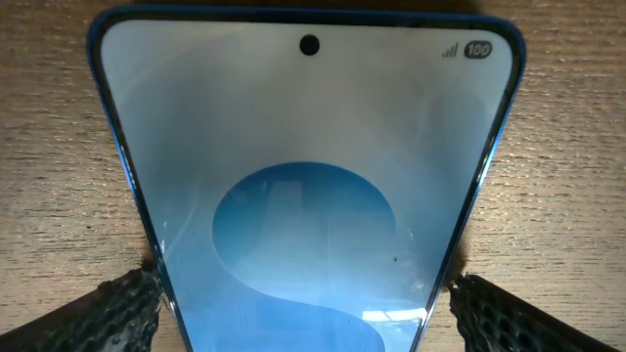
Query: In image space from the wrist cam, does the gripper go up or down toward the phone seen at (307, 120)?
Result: up
